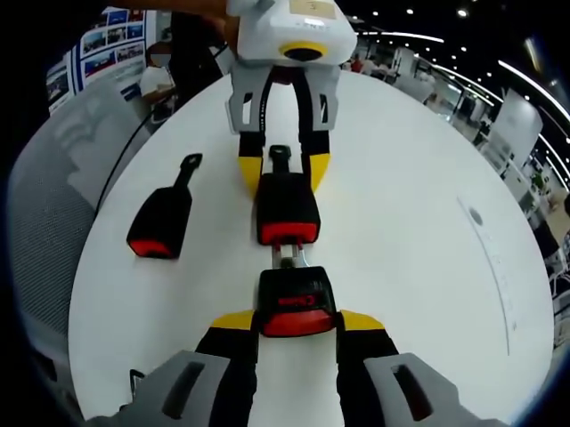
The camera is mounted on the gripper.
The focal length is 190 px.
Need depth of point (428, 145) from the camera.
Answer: About 36.1 cm.
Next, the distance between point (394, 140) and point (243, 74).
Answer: About 34.4 cm.
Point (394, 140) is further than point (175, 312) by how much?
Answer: About 21.2 cm.
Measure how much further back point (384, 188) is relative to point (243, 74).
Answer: About 11.5 cm.
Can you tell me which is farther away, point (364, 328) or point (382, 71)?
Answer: Point (382, 71).
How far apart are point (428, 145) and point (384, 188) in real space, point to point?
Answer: About 30.3 cm.
